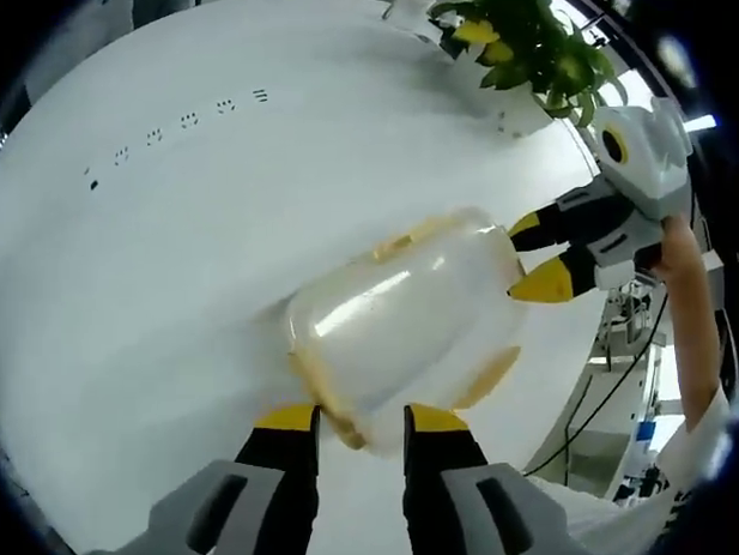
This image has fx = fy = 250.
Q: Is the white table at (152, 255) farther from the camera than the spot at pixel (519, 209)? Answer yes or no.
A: No.
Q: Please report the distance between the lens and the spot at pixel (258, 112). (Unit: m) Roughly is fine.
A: About 0.21 m.
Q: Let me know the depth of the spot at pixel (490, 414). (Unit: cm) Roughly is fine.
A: About 23 cm.
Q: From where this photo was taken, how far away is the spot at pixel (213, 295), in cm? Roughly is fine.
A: About 16 cm.
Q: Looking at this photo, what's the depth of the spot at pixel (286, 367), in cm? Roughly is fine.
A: About 17 cm.
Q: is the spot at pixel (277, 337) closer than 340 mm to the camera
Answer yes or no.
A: Yes.
